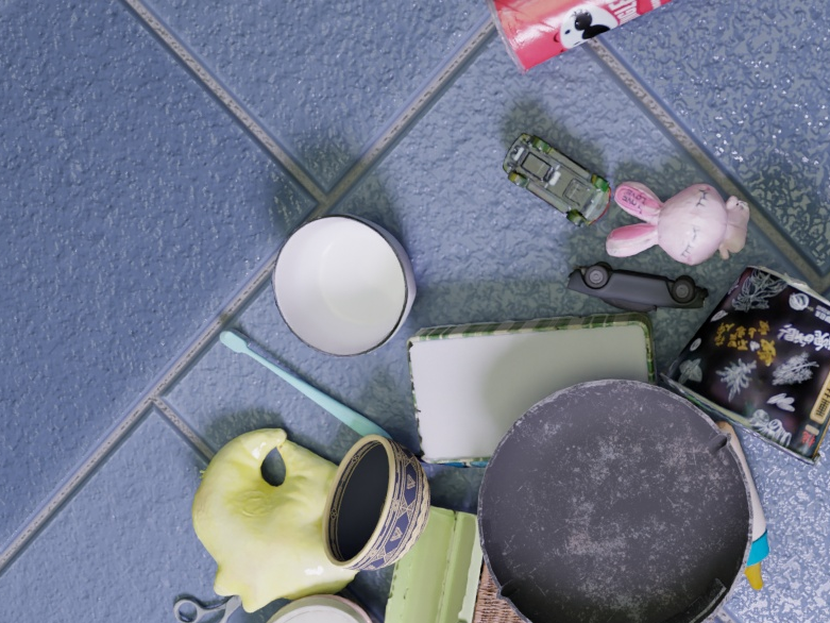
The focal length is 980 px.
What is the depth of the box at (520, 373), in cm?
81.3
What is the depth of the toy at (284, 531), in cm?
87.0
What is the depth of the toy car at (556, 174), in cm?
77.7
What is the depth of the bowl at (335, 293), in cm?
80.8
